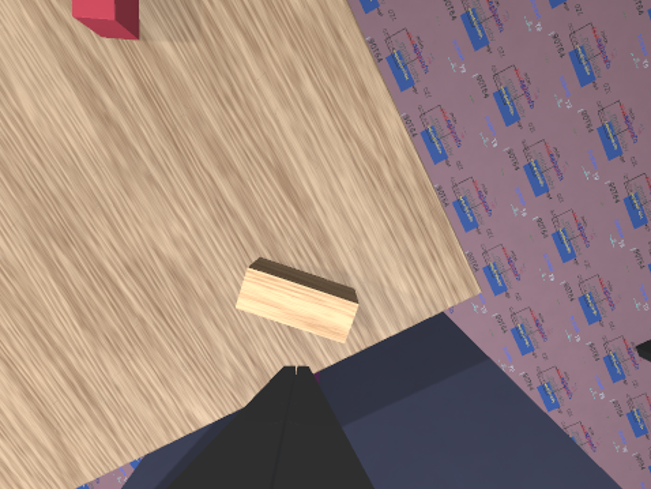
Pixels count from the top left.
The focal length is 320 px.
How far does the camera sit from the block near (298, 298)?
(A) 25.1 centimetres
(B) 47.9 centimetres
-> (A) 25.1 centimetres
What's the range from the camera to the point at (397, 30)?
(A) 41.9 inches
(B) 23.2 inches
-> (A) 41.9 inches
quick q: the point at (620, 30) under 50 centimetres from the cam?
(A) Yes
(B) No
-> (B) No
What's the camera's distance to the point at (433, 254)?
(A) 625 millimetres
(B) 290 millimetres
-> (B) 290 millimetres
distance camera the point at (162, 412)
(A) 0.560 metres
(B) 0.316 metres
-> (B) 0.316 metres
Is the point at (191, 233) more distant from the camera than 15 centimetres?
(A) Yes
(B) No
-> (A) Yes
